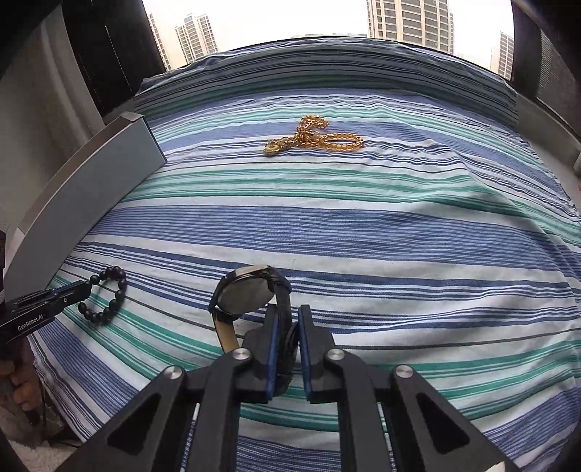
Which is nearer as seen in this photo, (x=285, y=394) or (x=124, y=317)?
(x=285, y=394)

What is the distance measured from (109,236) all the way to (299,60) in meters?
0.54

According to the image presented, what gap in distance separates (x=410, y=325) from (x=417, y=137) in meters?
0.27

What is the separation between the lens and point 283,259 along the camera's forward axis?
0.18 m

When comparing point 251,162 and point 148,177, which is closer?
point 251,162

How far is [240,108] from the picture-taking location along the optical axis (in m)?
0.41

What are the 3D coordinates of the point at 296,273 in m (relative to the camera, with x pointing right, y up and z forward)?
(0.006, -0.017, 0.170)

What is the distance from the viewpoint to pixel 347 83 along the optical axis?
0.41 meters

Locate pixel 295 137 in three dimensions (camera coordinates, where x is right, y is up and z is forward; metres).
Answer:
(0.010, 0.155, 0.278)

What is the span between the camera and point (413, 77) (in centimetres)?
34.0

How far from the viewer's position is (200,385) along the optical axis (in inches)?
2.39

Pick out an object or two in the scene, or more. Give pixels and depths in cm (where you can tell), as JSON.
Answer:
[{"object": "gold bead necklace", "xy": [312, 138]}, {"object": "black wristwatch", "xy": [247, 294], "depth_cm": 12.7}]

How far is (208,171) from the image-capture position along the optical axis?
0.27m

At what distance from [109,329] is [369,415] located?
0.24m

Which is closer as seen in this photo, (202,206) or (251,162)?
(202,206)

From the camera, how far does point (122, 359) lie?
14.4cm

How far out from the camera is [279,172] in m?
0.24

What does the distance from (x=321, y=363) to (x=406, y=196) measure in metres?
0.19
